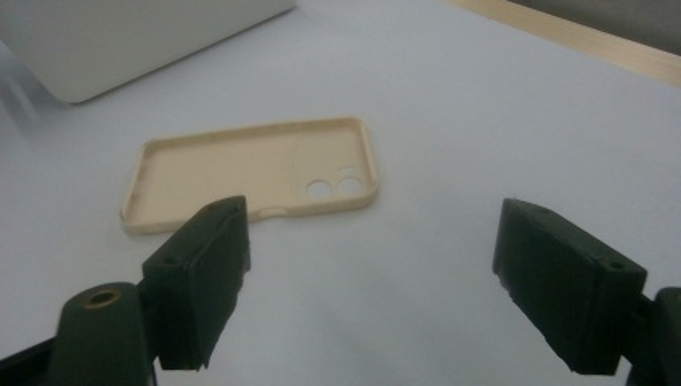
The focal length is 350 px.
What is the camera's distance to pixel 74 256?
0.700 feet

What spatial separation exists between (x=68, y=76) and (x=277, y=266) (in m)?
0.244

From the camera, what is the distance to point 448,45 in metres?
0.336

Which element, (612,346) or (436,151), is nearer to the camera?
(612,346)

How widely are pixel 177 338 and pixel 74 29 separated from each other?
0.307 metres

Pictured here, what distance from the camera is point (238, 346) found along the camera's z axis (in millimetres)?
178

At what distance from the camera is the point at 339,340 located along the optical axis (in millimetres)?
178

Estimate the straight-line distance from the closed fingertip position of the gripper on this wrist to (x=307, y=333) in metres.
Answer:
0.098

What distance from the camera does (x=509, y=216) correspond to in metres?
0.090

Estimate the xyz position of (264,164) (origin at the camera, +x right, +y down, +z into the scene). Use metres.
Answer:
(-0.055, -0.020, 0.252)

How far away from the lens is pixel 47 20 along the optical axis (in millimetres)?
255

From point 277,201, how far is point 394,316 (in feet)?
0.339

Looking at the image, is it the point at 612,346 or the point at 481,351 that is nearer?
the point at 612,346

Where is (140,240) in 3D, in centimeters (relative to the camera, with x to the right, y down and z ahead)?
(-12.5, 3.0, 21.8)

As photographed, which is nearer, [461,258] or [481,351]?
[481,351]

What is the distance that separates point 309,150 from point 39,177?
19.8 centimetres

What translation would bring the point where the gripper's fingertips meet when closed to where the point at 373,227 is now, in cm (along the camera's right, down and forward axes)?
(1.2, 1.5, 10.5)

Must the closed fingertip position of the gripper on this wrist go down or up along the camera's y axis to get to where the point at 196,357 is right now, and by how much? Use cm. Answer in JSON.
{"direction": "down", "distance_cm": 2.6}

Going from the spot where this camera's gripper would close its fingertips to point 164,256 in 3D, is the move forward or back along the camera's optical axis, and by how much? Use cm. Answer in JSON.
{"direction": "back", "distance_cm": 4.3}

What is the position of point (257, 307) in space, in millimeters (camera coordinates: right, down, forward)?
(-45, 63, 190)

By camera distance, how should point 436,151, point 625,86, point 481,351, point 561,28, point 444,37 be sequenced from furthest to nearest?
point 561,28 → point 444,37 → point 625,86 → point 436,151 → point 481,351

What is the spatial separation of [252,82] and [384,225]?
0.616 feet

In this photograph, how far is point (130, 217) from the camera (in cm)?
22.7

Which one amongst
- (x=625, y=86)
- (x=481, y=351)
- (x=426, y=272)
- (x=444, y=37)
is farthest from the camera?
(x=444, y=37)

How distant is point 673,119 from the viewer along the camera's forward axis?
255 millimetres

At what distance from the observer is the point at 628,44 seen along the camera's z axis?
0.353m

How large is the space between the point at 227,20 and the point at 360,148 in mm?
211
